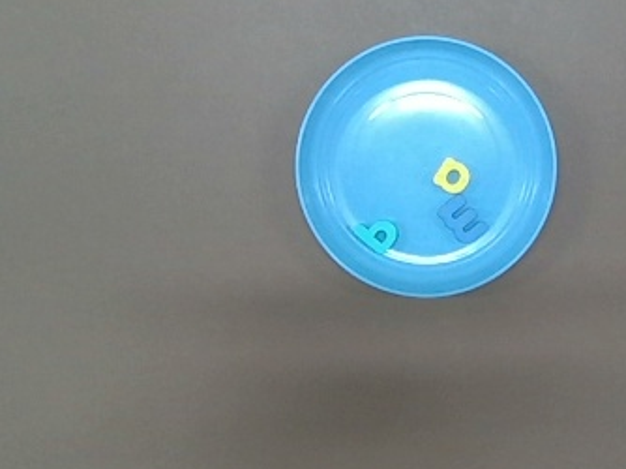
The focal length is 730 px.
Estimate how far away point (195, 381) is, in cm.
59.9
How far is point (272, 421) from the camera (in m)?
0.602
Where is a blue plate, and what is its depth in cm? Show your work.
Location: (349, 113)
Endpoints: (295, 166), (557, 166)
Size in pixels = 557 - 295 = 262 px
Real size: about 19.9 cm
Distance = focal length * real size / size in pixels = 730 * 19.9 / 262 = 55.4 cm
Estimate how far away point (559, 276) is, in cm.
58.3
